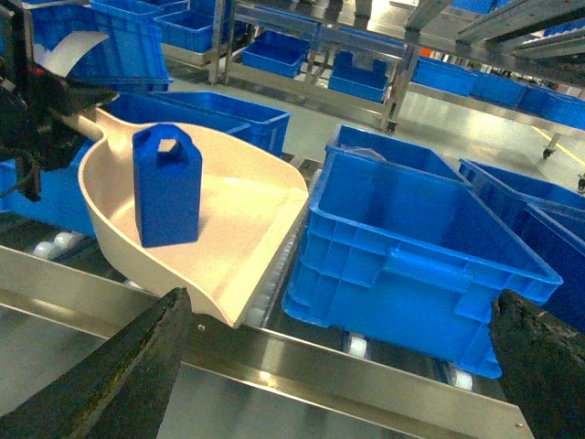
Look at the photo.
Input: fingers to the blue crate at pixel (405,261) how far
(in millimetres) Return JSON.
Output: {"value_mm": 357}
